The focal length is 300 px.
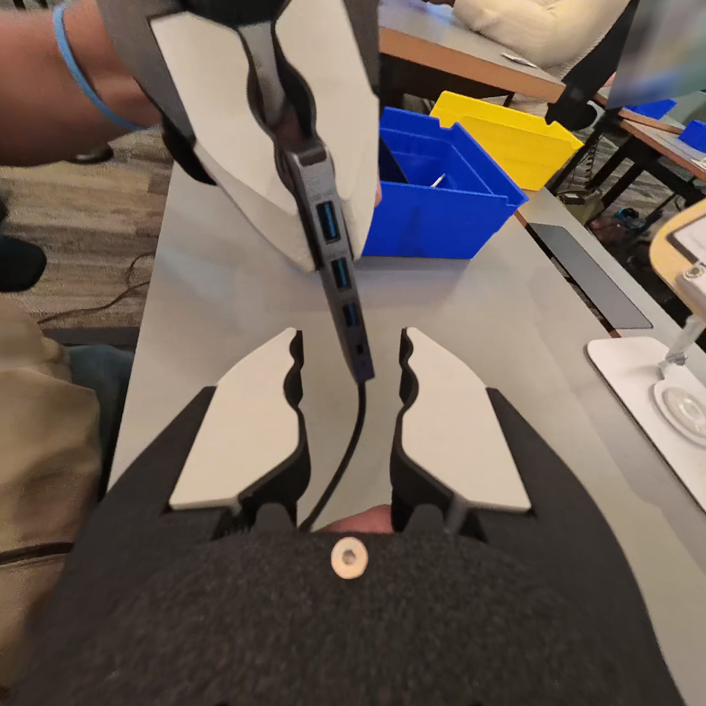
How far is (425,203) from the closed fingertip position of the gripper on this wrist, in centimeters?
25.9

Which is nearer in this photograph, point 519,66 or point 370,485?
point 370,485

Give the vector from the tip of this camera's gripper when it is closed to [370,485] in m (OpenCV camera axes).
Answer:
(0.014, 0.113, 0.089)

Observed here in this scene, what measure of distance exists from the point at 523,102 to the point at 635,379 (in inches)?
29.88

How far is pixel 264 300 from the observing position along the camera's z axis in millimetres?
308

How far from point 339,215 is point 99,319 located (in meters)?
1.281

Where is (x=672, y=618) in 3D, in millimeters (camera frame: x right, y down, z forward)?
(250, 208, 231)

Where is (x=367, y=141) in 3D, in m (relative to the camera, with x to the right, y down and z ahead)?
(0.005, -0.075, 0.105)

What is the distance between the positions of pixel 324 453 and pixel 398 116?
1.571 ft

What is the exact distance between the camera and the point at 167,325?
266mm

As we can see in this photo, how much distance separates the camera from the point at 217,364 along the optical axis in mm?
257

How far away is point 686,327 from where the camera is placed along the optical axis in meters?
0.327

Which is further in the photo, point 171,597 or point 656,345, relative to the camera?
point 656,345

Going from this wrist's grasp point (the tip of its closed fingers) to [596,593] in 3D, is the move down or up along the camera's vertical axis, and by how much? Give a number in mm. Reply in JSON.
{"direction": "down", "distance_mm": 49}

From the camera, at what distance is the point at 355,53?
10.4cm

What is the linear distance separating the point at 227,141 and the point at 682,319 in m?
2.490

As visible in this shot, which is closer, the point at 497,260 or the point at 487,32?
the point at 497,260

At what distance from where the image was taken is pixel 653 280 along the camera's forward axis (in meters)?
2.220

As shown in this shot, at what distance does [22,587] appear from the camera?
199 millimetres

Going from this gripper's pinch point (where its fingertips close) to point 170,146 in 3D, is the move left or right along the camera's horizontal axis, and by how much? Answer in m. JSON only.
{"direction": "left", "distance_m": 0.078}

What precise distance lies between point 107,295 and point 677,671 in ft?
4.917

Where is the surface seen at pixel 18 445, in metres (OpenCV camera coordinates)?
(-0.261, 0.072, 0.232)

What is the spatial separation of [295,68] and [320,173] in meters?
0.047

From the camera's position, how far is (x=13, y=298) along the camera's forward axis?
3.271ft

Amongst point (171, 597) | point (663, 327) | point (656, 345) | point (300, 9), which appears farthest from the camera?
point (663, 327)

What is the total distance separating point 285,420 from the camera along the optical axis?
0.080 m

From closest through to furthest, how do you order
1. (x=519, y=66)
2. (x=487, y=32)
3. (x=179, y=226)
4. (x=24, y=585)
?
(x=24, y=585), (x=179, y=226), (x=519, y=66), (x=487, y=32)
